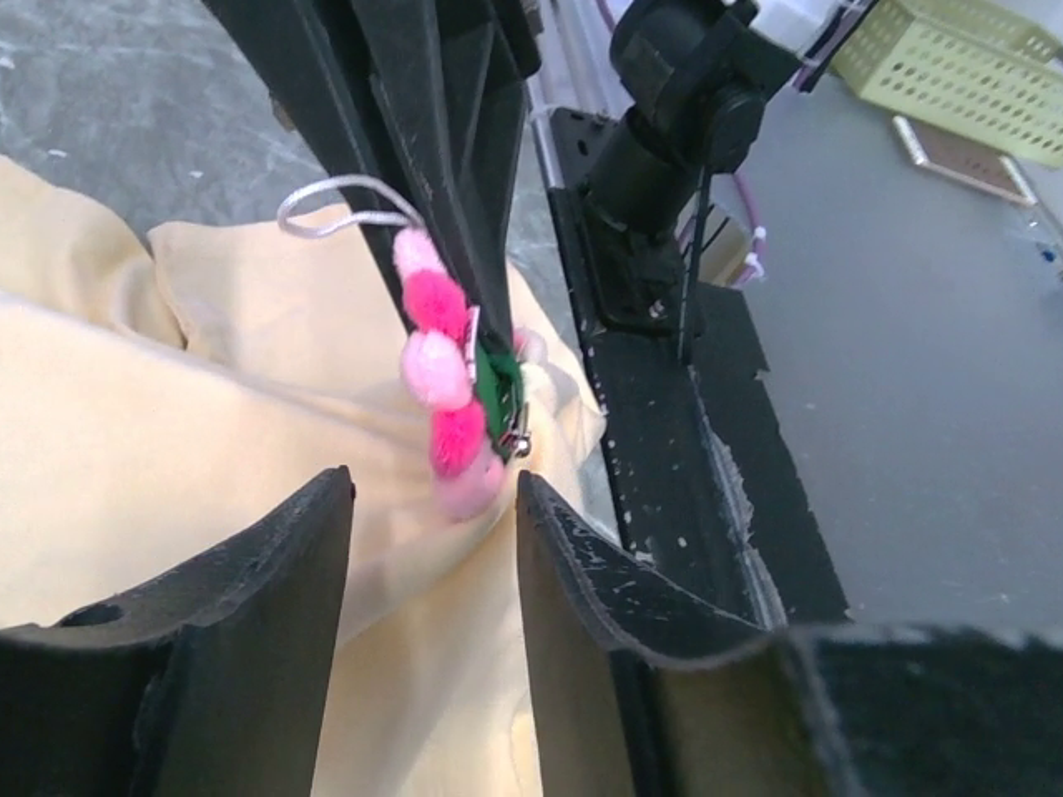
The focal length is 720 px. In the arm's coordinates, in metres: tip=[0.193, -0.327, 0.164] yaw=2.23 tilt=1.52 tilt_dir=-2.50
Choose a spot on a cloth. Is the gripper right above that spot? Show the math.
Cloth: pixel (55, 399)
Spot straight below the gripper: (432, 487)
Offset right in the picture ≈ -0.124 m
Offset up in the picture ≈ 0.093 m
Picture right, in the arm's axes = (cos(yaw), sin(yaw)) = (cos(2.23), sin(2.23)) = (-0.612, 0.790)
Picture up, in the arm's axes = (-sin(yaw), cos(yaw)) = (-0.790, -0.612)
Move = offset right · picture right + offset up · picture up = -0.124 · (-0.612, 0.790) + 0.093 · (-0.790, -0.612) = (0.002, -0.155) m
New position = tip + move = (0.193, -0.327) + (0.002, -0.155) = (0.195, -0.482) m
Distance to move = √(0.002² + (-0.155)²) = 0.155 m
Lined up (within 0.02 m)? 0.155 ≥ 0.02, so no
